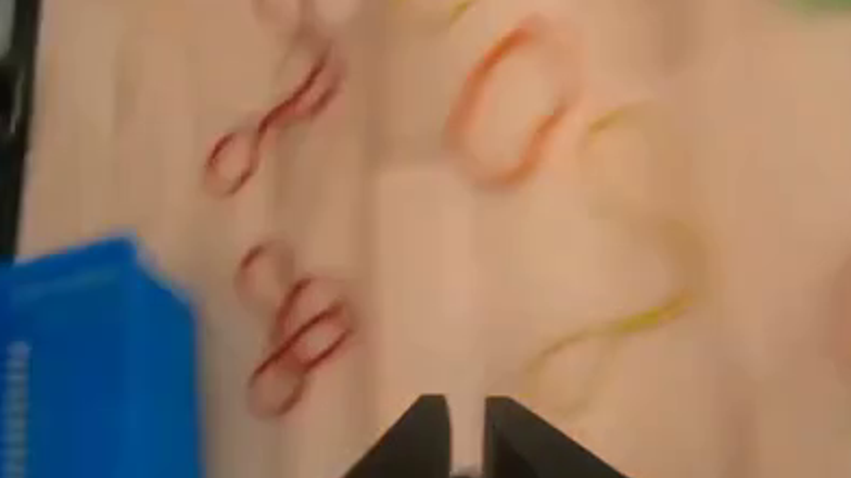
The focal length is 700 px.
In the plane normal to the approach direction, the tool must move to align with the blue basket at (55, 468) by 0.177 m left and 0.133 m down.
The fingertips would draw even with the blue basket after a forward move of 0.184 m.
